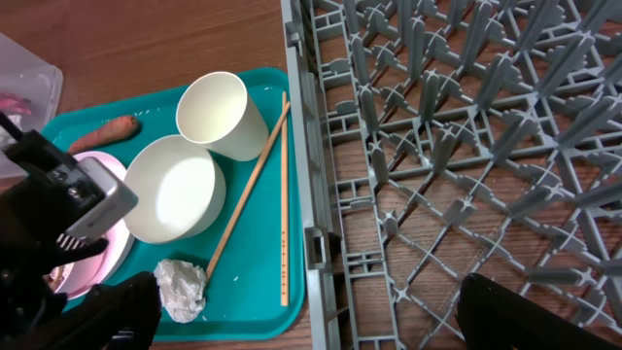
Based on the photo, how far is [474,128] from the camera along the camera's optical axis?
29.3cm

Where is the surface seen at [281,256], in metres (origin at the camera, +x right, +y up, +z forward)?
(-0.027, -0.084, 0.320)

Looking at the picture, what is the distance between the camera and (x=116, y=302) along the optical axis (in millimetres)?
75

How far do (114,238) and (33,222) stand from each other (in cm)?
20.8

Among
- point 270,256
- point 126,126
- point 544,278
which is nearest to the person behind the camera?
point 544,278

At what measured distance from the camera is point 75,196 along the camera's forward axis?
0.19 m

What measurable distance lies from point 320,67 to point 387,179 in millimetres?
155

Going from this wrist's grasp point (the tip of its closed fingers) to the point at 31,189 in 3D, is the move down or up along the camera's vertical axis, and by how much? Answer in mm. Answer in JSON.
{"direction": "up", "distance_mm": 25}

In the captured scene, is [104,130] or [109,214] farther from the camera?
[104,130]

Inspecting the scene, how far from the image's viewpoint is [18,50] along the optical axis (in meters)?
0.46

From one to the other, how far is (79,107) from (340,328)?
503 mm

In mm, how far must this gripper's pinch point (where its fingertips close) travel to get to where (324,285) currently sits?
131

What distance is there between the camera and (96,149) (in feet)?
1.46

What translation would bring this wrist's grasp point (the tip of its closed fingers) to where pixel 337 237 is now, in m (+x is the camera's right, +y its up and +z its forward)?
(0.026, -0.022, 0.183)

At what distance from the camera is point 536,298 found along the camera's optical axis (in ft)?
0.83

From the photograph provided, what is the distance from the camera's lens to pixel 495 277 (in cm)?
26.6

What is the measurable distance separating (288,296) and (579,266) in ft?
0.81

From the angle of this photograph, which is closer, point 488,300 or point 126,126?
point 488,300

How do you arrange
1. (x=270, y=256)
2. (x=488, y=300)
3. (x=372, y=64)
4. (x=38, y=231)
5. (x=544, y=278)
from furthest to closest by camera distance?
(x=372, y=64) → (x=270, y=256) → (x=544, y=278) → (x=38, y=231) → (x=488, y=300)

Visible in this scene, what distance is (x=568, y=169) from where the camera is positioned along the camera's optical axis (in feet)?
0.86

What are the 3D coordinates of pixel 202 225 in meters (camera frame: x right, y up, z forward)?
(-0.110, -0.053, 0.327)

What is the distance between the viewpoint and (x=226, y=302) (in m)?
0.33

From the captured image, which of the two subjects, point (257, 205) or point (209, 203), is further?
point (257, 205)

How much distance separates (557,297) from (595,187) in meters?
0.09

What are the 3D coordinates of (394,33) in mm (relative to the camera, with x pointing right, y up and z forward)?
(97, 158, 353)

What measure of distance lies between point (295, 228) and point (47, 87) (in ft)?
1.58

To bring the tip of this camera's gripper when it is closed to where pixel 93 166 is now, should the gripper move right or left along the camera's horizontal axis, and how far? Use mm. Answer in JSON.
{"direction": "left", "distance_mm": 135}
